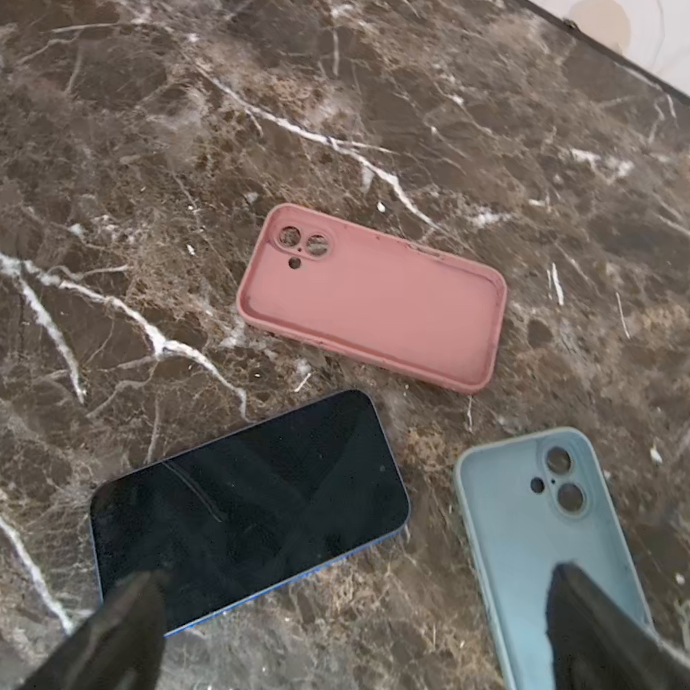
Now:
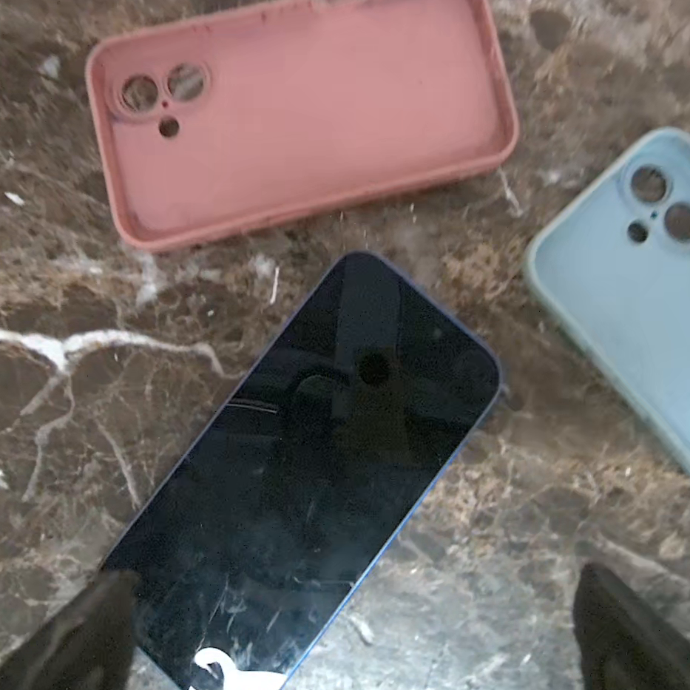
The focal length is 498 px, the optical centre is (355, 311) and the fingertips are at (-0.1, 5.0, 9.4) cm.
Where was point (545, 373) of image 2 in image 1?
[438, 540]
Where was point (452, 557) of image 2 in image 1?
[316, 626]
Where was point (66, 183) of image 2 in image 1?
[222, 258]
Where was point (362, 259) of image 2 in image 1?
[361, 398]
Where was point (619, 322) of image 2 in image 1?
[498, 536]
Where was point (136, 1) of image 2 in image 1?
[315, 190]
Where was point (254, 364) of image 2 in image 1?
[264, 420]
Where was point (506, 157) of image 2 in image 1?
[476, 390]
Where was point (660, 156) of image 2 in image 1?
[572, 447]
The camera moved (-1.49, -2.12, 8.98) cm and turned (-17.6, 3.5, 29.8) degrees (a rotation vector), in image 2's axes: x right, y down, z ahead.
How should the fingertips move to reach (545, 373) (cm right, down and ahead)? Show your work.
In image 1: (438, 540)
Lens distortion: small, but non-square pixels can throw off triangulation
Depth by eye ≈ 18.0 cm
Right of the camera = (x - centre x) × depth / focal length = (545 - 355) × 18.0 / 498 = 6.9 cm
Down from the camera = (y - centre y) × depth / focal length = (373 - 311) × 18.0 / 498 = 2.2 cm
From the fingertips = (right, down, depth) - fingertips = (6.9, 2.2, 18.0) - (-0.1, 5.0, 9.4) = (7.0, -2.8, 8.6) cm
Is that point where the fingertips would close? no
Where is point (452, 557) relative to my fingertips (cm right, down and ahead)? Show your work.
In image 1: (316, 626)
Lens distortion: small
Without the rotation = (316, 626) rotated by (17.6, -3.5, -29.8) degrees = (399, 435)
Parallax in y = 435 - 557 = -122 px
Pixels from centre = 435 - 311 = 124 px
Depth = (focal length × move down - pixels from centre × move ahead) / parallax = (498 × (-2.12) - 124 × 8.98) / (-122) = (-1055.76 - 1113.52) / (-122) = -2169.28 / (-122) = 17.8 cm
Right of the camera ≈ 3.5 cm
Down from the camera ≈ 8.2 cm
From the fingertips = (right, down, depth) - fingertips = (3.5, 8.2, 17.8) - (-0.1, 5.0, 9.4) = (3.6, 3.2, 8.4) cm
Is that point where the fingertips would close? no
